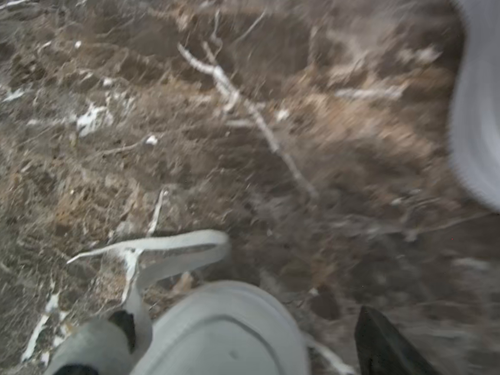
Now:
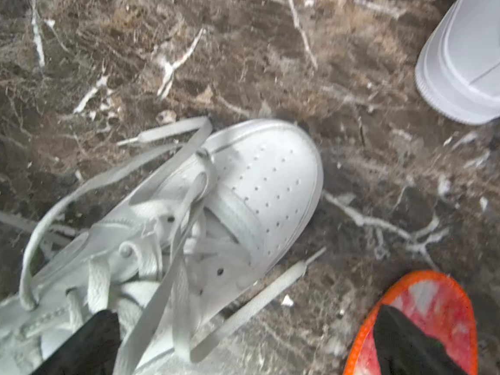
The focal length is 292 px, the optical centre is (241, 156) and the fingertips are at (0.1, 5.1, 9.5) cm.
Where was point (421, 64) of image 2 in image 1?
[460, 154]
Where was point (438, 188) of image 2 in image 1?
out of view
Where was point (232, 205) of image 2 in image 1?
out of view
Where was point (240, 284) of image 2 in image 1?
out of view
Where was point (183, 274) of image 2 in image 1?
out of view
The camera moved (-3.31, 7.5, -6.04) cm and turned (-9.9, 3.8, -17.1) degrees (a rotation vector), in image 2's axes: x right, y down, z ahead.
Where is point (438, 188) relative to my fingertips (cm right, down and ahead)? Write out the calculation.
In image 1: out of view, so can't triangulate
Depth ≈ 22.5 cm
Right of the camera ≈ 15.2 cm
Down from the camera ≈ 2.3 cm
From the fingertips = (right, down, depth) − fingertips = (15.2, 2.3, 22.5) − (0.1, 5.1, 9.5) = (15.1, -2.8, 13.0) cm
If I closed now, would that point be between the fingertips? no
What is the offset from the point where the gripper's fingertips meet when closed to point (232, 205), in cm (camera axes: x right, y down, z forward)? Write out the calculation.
In image 1: out of view, so can't triangulate
Depth ≈ 16.8 cm
Right of the camera ≈ -0.5 cm
Down from the camera ≈ 2.6 cm
From the fingertips = (right, down, depth) − fingertips = (-0.5, 2.6, 16.8) − (0.1, 5.1, 9.5) = (-0.6, -2.5, 7.3) cm
If I closed now, would that point be between the fingertips? no
